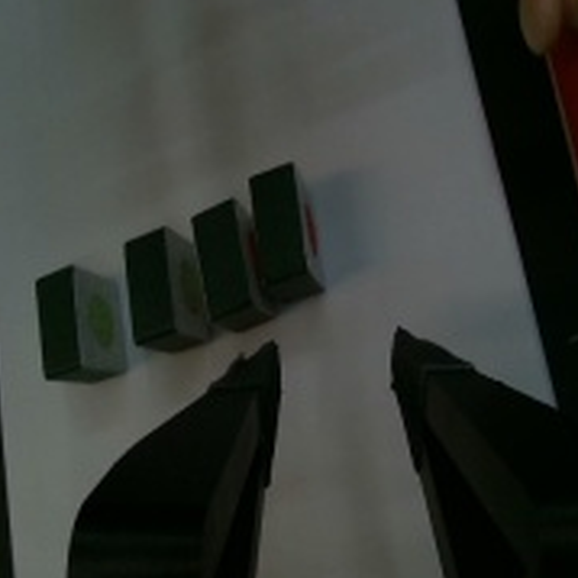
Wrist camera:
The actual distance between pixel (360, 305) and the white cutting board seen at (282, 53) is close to 10.4cm.
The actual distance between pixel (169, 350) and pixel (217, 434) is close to 15.4cm.
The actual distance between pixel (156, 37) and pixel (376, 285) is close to 15.7cm.
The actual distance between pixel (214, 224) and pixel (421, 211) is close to 9.2cm.
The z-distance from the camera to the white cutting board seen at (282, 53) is 25.6cm.
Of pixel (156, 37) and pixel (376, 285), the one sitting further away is pixel (156, 37).
